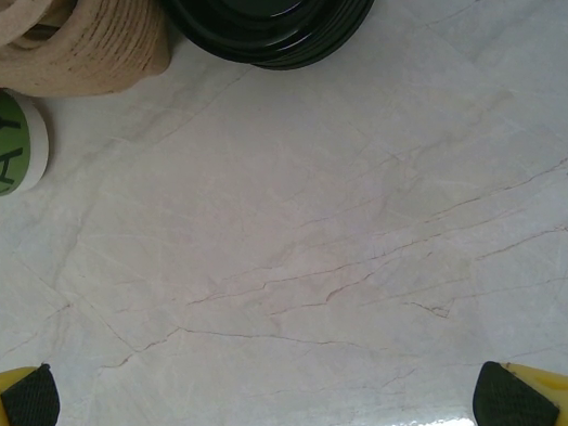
Q1. Report the point-to-point distance between the carriers @ (57, 30) and the spot at pixel (511, 132). In cm, please. Leave out the unit.
A1. 19.7

Q2. I'd like the distance from the camera to the spot at pixel (156, 166). In cm, please. Leave out the unit.
A2. 25.0

Q3. Tell me if the carriers @ (57, 30) is beyond 40 cm from the camera. (Y/N)
A3. N

Q4. Distance, the spot at pixel (197, 154) to the spot at pixel (529, 26)? In cm, please. Leave out the unit.
A4. 17.2

Q5. Compute the depth of the spot at pixel (529, 26) in camera coordinates. In cm, please. Leave out the unit.
A5. 19.7

Q6. What's the distance from my viewpoint to the spot at pixel (272, 404)? In cm, please. Leave out the unit.
A6. 23.2

Q7. Camera distance of the spot at pixel (429, 259)? In cm, please. Leave out the unit.
A7. 20.9

